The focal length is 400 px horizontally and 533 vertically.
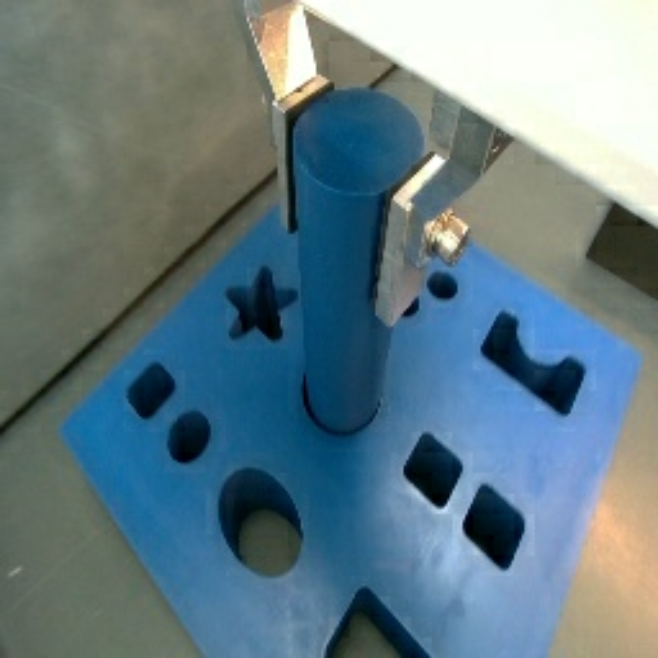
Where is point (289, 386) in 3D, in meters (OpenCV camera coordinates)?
(-0.017, 0.022, 0.218)

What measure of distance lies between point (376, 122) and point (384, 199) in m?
0.03

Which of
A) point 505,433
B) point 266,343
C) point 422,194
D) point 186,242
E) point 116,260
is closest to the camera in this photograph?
point 422,194

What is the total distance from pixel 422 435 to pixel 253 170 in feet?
0.81

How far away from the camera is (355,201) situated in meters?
0.12

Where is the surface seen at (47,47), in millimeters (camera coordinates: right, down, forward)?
(-189, -147, 276)

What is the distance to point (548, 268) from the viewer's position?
1.045 ft

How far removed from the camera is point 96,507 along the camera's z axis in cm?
24.0

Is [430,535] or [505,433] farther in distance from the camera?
[505,433]

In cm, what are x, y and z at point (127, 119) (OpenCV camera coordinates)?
(-14.8, -12.2, 30.5)

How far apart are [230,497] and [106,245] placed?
0.18 meters

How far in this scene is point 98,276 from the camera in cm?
29.4

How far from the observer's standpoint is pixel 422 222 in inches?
4.42

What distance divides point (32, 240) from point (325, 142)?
0.808 ft

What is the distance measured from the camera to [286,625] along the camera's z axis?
0.17 m

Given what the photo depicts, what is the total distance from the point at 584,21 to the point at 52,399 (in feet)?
1.05

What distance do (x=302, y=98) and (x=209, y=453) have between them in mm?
135

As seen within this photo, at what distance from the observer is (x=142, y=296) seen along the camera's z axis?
31.5 cm

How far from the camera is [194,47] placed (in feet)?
1.09

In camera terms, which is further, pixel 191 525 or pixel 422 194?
pixel 191 525

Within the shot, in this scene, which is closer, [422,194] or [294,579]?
[422,194]

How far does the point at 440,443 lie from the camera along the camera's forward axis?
20.2 cm

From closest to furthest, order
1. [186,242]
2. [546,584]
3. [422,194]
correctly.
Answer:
[422,194] → [546,584] → [186,242]
